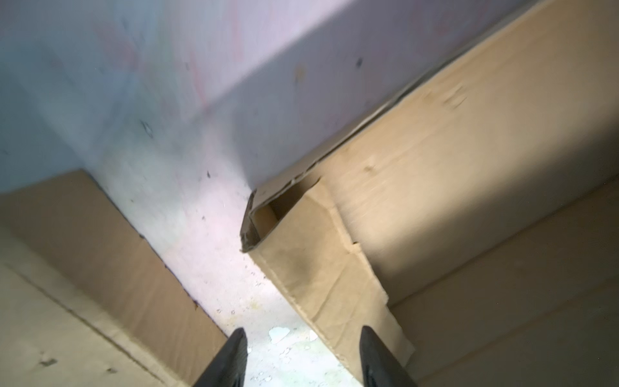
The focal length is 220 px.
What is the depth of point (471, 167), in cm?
15.4
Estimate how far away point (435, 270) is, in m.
0.192
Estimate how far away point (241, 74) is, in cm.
11.2
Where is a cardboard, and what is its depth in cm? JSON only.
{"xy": [61, 215], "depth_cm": 9.9}
